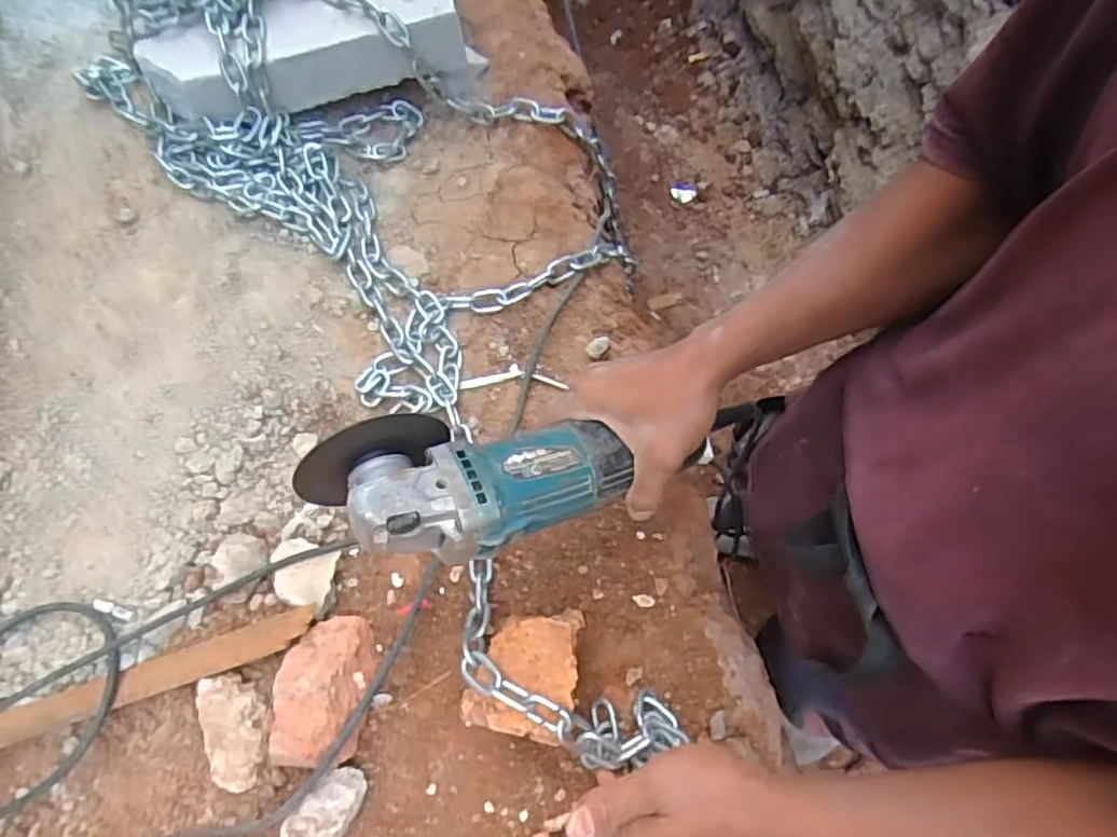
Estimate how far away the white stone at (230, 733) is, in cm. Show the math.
Edge pixels: (225, 673), (248, 791)
Actual span ≈ 9.5 cm
Apparent span = √((248 - 225)² + (791 - 673)²) = 120 px
Focal length ≈ 670 px
Depth = focal length × actual span / apparent span = 670 × 9.5 / 120 = 53.0 cm
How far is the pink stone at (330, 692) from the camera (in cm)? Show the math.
Edge pixels: (359, 615), (277, 766)
Actual span ≈ 13.5 cm
Apparent span = √((359 - 277)² + (766 - 615)²) = 172 px
Depth = focal length × actual span / apparent span = 670 × 13.5 / 172 = 52.6 cm
